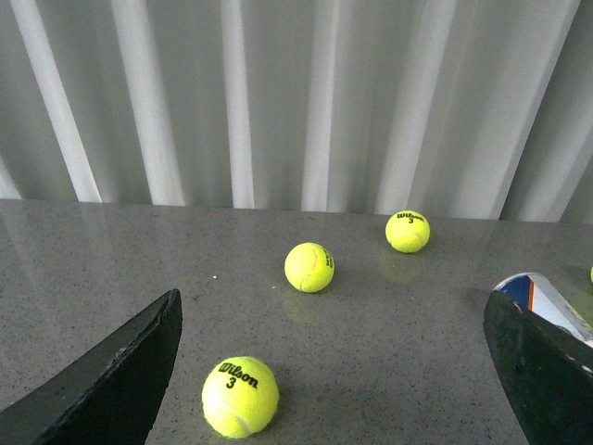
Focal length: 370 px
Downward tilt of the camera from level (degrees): 30°
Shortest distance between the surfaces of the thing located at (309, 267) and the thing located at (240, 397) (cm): 15.5 centimeters
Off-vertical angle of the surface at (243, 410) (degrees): 35°
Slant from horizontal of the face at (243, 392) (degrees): 34°
